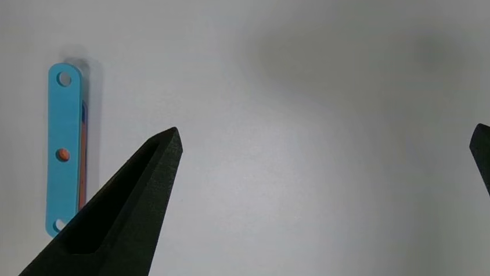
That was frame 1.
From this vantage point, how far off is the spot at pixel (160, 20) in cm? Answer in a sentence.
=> In this image, the depth of the spot at pixel (160, 20) is roughly 26 cm.
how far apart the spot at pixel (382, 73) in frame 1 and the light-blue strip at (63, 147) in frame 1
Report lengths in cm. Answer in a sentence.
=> Measured point to point, the spot at pixel (382, 73) in frame 1 and the light-blue strip at (63, 147) in frame 1 are 22 cm apart.
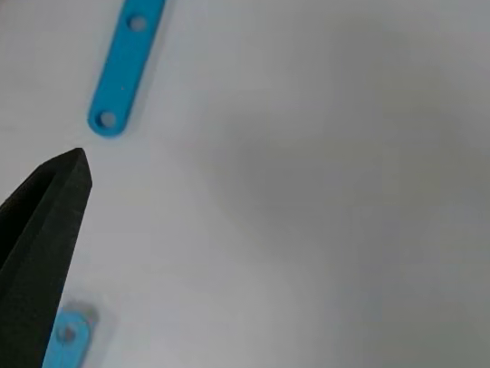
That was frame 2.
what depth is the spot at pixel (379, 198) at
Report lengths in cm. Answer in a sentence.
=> The distance from the camera to the spot at pixel (379, 198) comes out to 29 cm.
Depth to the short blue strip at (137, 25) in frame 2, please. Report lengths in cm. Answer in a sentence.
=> The z-distance from the camera to the short blue strip at (137, 25) in frame 2 is 30 cm.
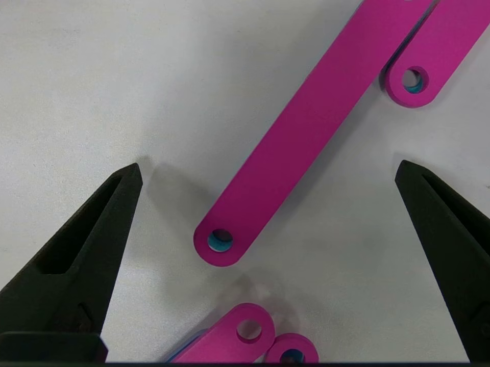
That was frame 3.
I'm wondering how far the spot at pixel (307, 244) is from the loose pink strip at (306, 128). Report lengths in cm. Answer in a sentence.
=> The segment joining the loose pink strip at (306, 128) and the spot at pixel (307, 244) has a length of 5 cm.
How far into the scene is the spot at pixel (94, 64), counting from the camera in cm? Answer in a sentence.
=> The spot at pixel (94, 64) is at a depth of 13 cm.
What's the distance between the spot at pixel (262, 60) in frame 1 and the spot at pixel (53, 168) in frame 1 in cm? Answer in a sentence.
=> A straight line from the spot at pixel (262, 60) in frame 1 to the spot at pixel (53, 168) in frame 1 would be 16 cm long.
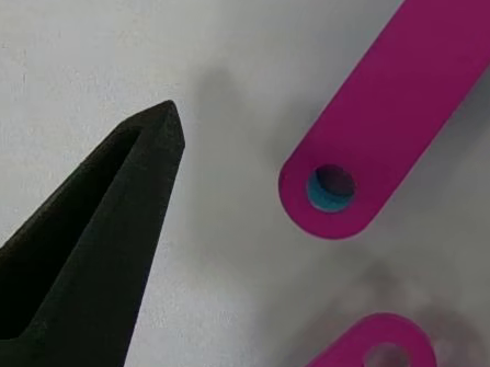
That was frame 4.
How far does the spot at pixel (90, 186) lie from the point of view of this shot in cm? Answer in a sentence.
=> The z-distance from the camera to the spot at pixel (90, 186) is 11 cm.
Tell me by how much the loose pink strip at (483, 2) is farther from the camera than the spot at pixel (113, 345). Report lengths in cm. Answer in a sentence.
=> The front-to-back separation from the spot at pixel (113, 345) back to the loose pink strip at (483, 2) is 2 cm.
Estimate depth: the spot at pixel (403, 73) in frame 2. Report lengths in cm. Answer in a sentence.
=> The spot at pixel (403, 73) in frame 2 sits 30 cm from the camera.
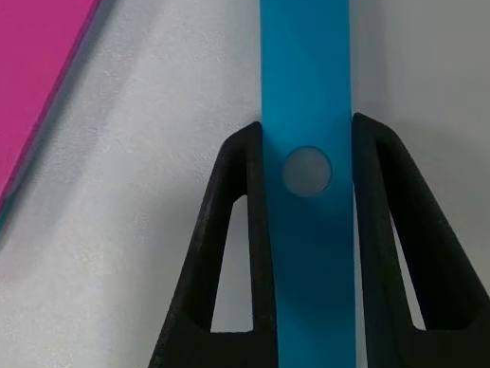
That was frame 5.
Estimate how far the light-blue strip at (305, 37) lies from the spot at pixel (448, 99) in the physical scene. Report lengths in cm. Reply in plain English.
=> Straight-line distance, the spot at pixel (448, 99) to the light-blue strip at (305, 37): 3 cm.
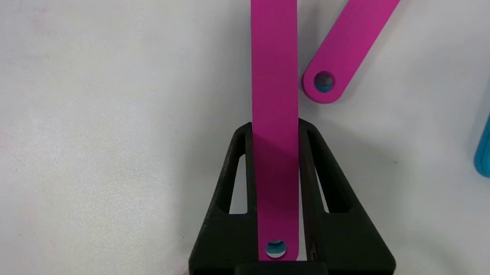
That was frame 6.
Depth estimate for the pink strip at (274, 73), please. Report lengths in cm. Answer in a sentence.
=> The estimated depth of the pink strip at (274, 73) from the camera is 11 cm.
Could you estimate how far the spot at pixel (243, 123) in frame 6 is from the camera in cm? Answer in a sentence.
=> From where the picture was taken, the spot at pixel (243, 123) in frame 6 is about 13 cm away.
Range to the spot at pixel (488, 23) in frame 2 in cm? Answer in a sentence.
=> The spot at pixel (488, 23) in frame 2 appears at a camera distance of 31 cm.
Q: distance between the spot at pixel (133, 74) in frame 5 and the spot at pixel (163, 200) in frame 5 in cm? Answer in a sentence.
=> The segment joining the spot at pixel (133, 74) in frame 5 and the spot at pixel (163, 200) in frame 5 has a length of 3 cm.
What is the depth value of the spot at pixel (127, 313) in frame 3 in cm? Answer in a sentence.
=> In camera coordinates, the spot at pixel (127, 313) in frame 3 has a depth of 13 cm.
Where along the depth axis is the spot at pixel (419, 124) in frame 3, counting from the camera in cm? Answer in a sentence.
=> The range from the camera to the spot at pixel (419, 124) in frame 3 is 13 cm.
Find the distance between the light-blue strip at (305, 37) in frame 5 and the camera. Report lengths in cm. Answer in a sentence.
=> The camera sees the light-blue strip at (305, 37) in frame 5 at a depth of 12 cm.
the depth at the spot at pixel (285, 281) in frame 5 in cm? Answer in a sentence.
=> By my estimate, the spot at pixel (285, 281) in frame 5 is 13 cm from the camera.
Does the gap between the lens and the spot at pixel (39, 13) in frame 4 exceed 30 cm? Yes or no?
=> no
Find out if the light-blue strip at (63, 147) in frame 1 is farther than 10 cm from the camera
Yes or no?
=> yes
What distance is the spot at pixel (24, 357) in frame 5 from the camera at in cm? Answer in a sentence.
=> Looking through the camera, the spot at pixel (24, 357) in frame 5 is about 13 cm away.
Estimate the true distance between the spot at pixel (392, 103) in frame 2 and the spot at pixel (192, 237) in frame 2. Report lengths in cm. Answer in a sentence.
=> The distance from the spot at pixel (392, 103) in frame 2 to the spot at pixel (192, 237) in frame 2 is 12 cm.
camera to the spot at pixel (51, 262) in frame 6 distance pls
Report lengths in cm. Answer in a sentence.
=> Along the camera's viewing axis, the spot at pixel (51, 262) in frame 6 is 13 cm out.
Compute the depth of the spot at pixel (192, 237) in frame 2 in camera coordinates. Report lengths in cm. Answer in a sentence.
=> The distance from the camera to the spot at pixel (192, 237) in frame 2 is 29 cm.
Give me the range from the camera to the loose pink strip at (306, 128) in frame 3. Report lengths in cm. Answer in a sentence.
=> The estimated depth of the loose pink strip at (306, 128) in frame 3 from the camera is 12 cm.
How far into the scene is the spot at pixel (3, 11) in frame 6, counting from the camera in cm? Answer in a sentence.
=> Along the camera's viewing axis, the spot at pixel (3, 11) in frame 6 is 13 cm out.
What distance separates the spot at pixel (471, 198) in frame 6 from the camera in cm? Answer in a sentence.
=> The distance between the lens and the spot at pixel (471, 198) in frame 6 is 13 cm.
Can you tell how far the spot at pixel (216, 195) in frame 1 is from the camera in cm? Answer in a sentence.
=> Measured from the camera, the spot at pixel (216, 195) in frame 1 is 27 cm away.
